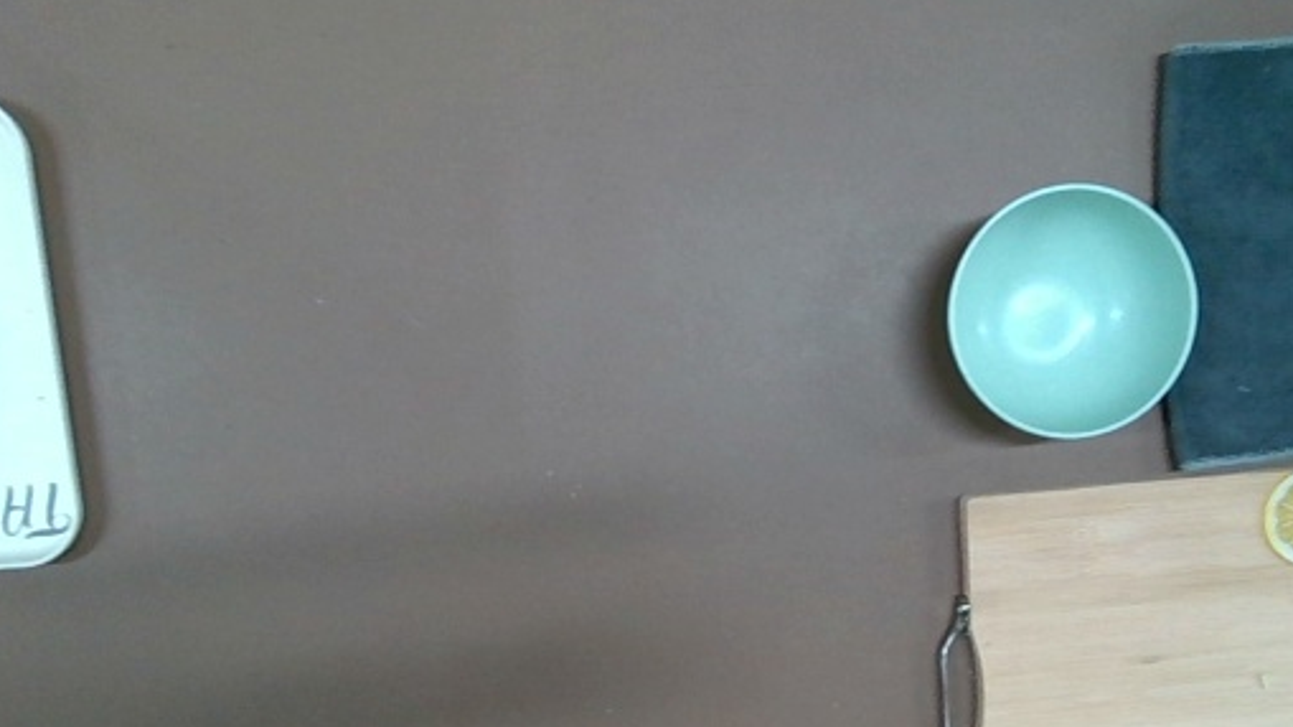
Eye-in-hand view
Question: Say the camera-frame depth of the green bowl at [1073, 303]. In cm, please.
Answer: 55.6 centimetres

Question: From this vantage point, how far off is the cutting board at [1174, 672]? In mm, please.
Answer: 584 millimetres

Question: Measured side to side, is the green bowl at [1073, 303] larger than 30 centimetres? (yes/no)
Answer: no

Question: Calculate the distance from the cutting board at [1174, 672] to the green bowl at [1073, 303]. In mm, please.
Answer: 228 millimetres

